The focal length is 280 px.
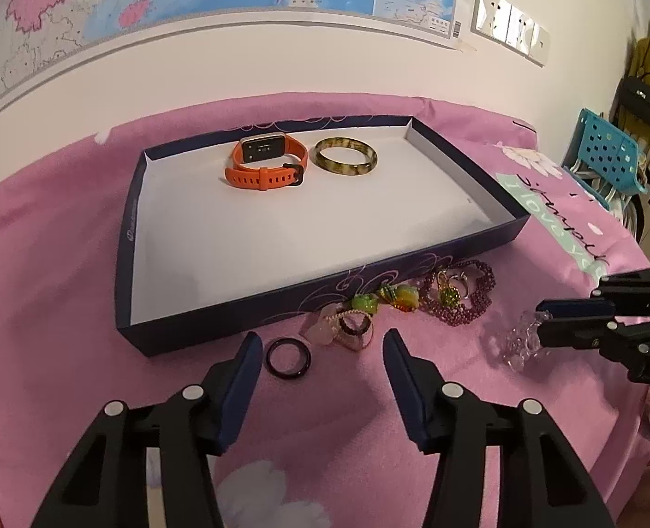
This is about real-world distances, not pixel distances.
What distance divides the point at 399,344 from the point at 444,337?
0.062 metres

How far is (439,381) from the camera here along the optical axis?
0.271 ft

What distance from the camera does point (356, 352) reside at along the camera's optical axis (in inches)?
5.55

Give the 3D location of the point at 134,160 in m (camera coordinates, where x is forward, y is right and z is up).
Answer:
(0.250, -0.213, 0.116)

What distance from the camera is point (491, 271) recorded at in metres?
0.181

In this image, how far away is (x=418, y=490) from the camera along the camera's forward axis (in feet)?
0.307

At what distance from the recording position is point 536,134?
0.460 m

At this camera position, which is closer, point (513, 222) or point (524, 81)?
point (513, 222)

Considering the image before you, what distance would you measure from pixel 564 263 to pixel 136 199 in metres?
0.380

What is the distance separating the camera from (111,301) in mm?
142

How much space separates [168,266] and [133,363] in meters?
0.065

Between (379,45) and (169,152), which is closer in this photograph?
(169,152)

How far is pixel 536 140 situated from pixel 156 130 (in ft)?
2.315

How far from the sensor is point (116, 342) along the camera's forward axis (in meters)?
0.125

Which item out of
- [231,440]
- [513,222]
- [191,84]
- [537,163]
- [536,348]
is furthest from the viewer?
[537,163]

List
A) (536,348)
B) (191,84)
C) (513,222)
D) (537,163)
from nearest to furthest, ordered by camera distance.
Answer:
1. (536,348)
2. (513,222)
3. (191,84)
4. (537,163)

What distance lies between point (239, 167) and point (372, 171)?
120mm

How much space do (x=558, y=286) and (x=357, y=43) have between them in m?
0.347

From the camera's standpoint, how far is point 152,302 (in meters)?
0.142

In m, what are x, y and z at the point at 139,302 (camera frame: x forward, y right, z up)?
(0.131, -0.102, -0.021)

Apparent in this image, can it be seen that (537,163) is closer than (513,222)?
No

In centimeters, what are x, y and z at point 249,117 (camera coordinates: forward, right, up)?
(28.2, -8.5, 16.5)

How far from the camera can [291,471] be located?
0.098 metres
